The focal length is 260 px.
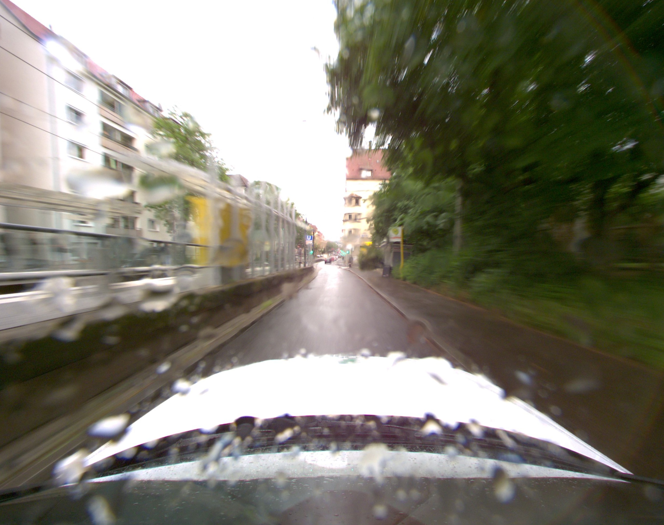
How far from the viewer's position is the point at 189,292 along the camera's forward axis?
14.6 feet

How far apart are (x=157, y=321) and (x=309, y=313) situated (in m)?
4.03

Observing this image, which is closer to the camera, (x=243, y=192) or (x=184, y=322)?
(x=184, y=322)

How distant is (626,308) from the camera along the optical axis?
156 inches

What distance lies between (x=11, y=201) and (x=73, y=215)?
2.33 meters

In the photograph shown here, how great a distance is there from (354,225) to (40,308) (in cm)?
4926

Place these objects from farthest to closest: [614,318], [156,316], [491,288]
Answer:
1. [491,288]
2. [614,318]
3. [156,316]

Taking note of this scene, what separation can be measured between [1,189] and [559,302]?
17.4 meters

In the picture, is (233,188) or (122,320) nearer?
(122,320)

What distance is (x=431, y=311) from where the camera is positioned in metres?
6.66

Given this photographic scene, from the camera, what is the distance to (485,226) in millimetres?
7861

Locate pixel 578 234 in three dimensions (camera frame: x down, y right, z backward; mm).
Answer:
(-2573, 22451, -22885)

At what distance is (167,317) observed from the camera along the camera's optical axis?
3.76m

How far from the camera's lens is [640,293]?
422 centimetres

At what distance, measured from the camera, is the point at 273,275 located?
9.80 metres

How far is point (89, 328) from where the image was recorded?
2.62 meters

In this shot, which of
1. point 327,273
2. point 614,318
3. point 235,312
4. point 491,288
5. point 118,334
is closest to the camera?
point 118,334

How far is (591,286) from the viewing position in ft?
17.1

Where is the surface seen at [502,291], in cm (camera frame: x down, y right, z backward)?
(76, 449, -667)

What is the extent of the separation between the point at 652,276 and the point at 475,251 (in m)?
4.06

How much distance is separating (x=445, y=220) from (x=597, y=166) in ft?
28.7

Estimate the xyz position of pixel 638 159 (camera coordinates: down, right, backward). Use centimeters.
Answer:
(-156, 472, -383)

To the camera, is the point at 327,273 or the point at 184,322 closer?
the point at 184,322
